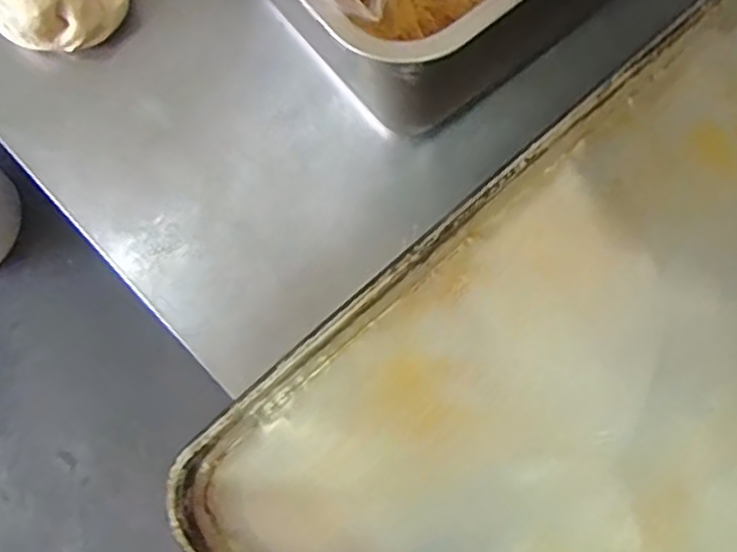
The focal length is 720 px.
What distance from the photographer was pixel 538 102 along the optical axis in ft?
1.79

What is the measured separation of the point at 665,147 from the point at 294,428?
29.0cm

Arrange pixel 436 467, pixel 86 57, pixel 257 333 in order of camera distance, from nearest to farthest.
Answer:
pixel 436 467 → pixel 257 333 → pixel 86 57

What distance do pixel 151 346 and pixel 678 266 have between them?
1070 millimetres

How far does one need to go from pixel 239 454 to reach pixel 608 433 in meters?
0.21

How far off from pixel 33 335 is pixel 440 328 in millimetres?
1148

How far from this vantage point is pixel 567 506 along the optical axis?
1.342ft

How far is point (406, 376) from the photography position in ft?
1.41

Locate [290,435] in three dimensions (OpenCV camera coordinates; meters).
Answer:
(-0.044, 0.092, 0.421)

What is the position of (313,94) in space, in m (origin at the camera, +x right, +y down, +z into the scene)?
(-0.040, -0.137, 0.539)

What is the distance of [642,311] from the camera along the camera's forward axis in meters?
0.43

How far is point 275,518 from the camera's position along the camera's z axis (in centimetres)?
41.6

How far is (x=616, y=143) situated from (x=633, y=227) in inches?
2.21

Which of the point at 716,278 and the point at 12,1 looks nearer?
the point at 716,278

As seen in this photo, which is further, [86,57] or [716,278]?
[86,57]

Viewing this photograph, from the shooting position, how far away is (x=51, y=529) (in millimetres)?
1223

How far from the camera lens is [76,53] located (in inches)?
22.56

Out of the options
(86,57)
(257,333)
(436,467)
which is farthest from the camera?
(86,57)

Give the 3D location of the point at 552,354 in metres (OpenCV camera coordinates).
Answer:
(0.112, 0.047, 0.430)

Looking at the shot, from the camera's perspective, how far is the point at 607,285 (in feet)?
1.43

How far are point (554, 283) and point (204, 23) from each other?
0.35 m

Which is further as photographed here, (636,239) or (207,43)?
(207,43)

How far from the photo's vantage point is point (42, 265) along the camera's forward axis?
53.12 inches
